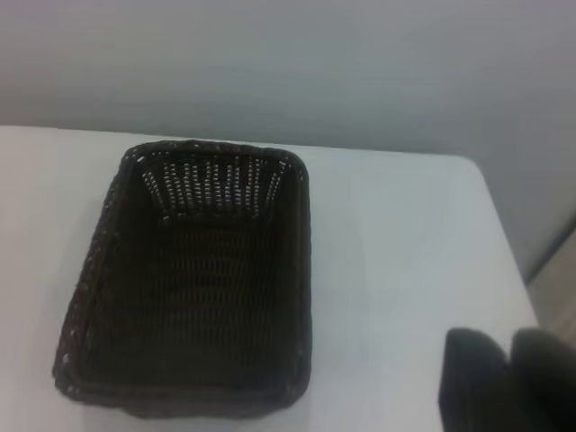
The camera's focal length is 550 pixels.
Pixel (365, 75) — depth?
Close to 751 mm.
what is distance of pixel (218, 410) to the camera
It's about 409 mm away.
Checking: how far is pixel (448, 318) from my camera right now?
Depth: 599 mm.
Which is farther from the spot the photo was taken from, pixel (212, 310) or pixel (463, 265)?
Probably pixel (463, 265).
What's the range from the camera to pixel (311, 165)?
Roughly 748 mm.
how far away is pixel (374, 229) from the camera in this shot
Maybe 677 mm.
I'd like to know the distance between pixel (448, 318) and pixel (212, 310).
The distance is about 256 mm.
